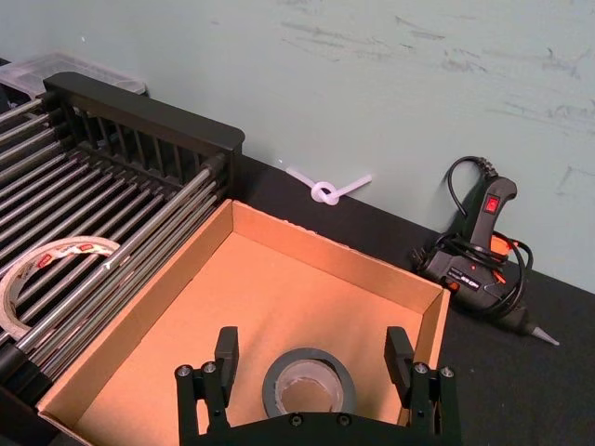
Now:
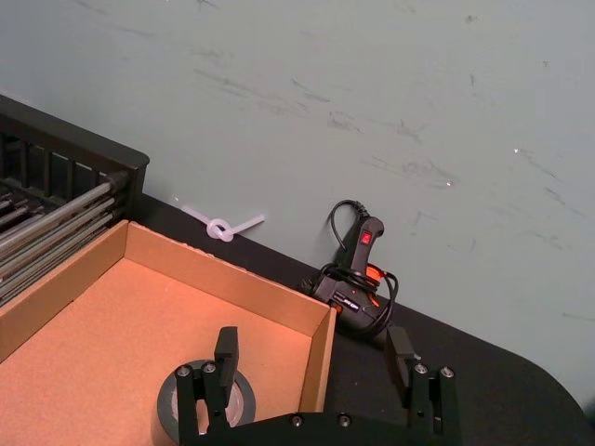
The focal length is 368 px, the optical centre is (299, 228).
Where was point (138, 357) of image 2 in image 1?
[249, 336]
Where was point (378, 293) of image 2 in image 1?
[507, 259]
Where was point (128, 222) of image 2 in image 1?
[232, 201]
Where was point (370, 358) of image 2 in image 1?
[491, 340]
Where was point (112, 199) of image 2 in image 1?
[214, 182]
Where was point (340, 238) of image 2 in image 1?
[459, 201]
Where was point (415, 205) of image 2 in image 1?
[563, 160]
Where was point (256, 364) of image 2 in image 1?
[361, 346]
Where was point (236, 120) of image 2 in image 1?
[333, 74]
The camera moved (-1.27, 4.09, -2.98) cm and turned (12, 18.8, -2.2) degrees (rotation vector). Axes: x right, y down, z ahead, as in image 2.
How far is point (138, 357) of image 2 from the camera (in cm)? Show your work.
In image 1: (249, 336)
Lens distortion: small
Corrected for the turn = (249, 336) rotated by (-12, -18.8, 2.2) degrees = (96, 441)
Parallax in y = 441 - 357 = 84 px
Pixels from centre = 441 - 228 = 213 px
Depth = (focal length * move down - pixels from centre * move ahead) / parallax = (368 * 4.09 - 213 * (-2.98)) / 84 = (1505.12 - (-634.74)) / 84 = 2139.86 / 84 = 25.5 cm
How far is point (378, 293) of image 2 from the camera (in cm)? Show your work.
In image 1: (507, 259)
Lens distortion: small
Corrected for the turn = (507, 259) rotated by (-12, -18.8, 2.2) degrees = (370, 337)
Parallax in y = 337 - 293 = 44 px
Pixels from centre = 337 - 228 = 109 px
Depth = (focal length * move down - pixels from centre * move ahead) / parallax = (368 * 4.09 - 109 * (-2.98)) / 44 = (1505.12 - (-324.82)) / 44 = 1829.94 / 44 = 41.6 cm
